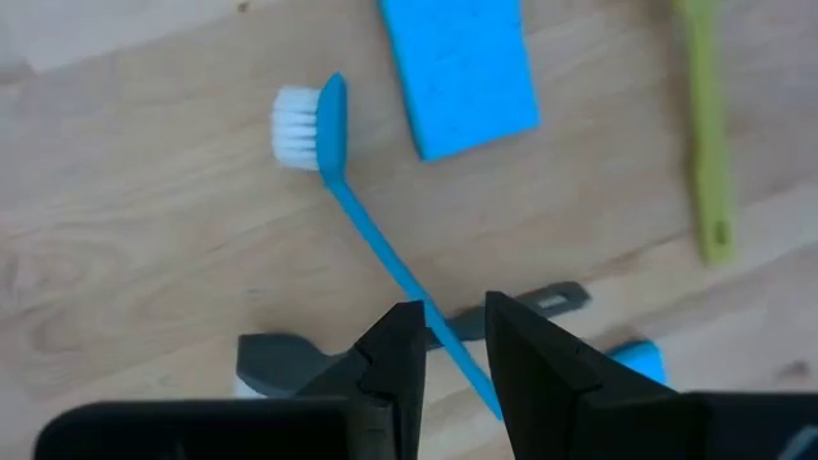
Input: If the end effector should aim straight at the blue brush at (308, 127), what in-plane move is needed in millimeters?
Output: left: 53 millimeters, up: 39 millimeters
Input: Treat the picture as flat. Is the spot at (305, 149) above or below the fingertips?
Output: above
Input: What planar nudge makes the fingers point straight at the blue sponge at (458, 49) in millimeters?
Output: right: 10 millimeters, up: 70 millimeters
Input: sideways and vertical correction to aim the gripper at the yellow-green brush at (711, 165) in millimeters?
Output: right: 164 millimeters, up: 11 millimeters
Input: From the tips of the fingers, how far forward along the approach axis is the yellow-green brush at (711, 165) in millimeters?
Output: 143 millimeters
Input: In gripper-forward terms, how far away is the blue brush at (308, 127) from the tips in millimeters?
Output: 76 millimeters
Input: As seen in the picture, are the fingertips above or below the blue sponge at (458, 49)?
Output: below
